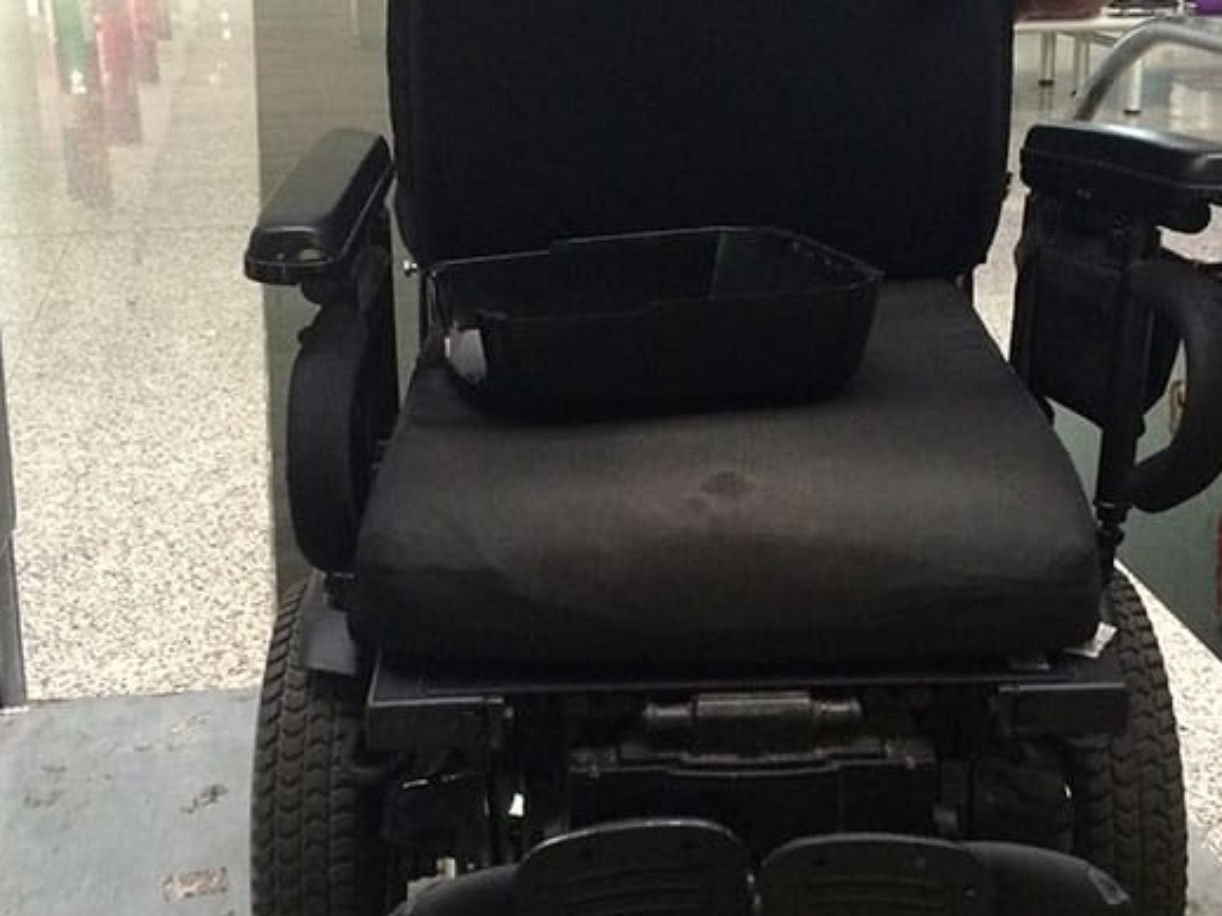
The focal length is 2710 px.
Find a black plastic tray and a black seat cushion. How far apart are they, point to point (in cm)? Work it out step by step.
Black plastic tray: at (658, 323), depth ~ 179.3 cm
Black seat cushion: at (740, 521), depth ~ 167.4 cm
Gap across the image ~ 13.9 cm
Depth gap = 179.3 - 167.4 = 11.9 cm
Total distance = sqrt(gap across the image**2 + depth gap**2) = sqrt(13.9**2 + 11.9**2) = 18.3 cm
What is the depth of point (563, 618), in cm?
166.8
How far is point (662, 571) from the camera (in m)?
1.66
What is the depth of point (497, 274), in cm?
199.7
